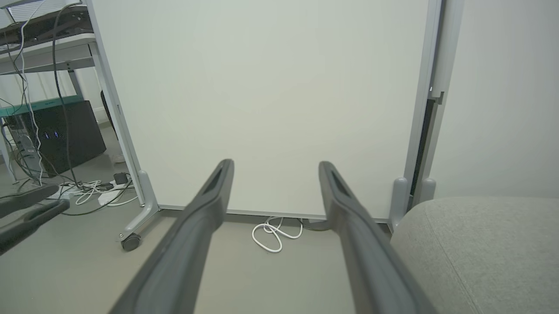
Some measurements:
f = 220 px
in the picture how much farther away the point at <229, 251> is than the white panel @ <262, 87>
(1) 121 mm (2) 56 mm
(1) 121 mm

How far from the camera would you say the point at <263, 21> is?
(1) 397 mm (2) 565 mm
(2) 565 mm

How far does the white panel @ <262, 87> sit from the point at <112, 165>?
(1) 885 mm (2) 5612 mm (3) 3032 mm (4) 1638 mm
(4) 1638 mm

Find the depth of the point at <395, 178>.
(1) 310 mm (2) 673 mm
(2) 673 mm

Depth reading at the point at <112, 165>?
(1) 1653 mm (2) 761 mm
(1) 1653 mm

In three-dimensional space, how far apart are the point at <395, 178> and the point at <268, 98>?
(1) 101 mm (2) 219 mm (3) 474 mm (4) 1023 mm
(3) 474 mm

